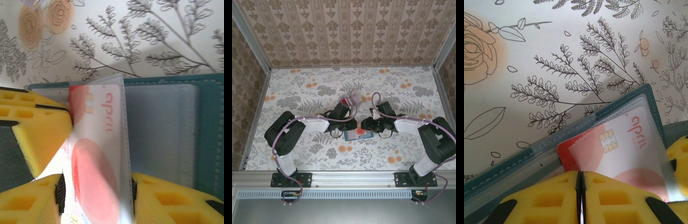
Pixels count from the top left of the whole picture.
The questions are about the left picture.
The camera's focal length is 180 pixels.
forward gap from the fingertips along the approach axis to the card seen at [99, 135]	18 mm
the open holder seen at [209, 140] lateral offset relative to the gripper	Right 51 mm
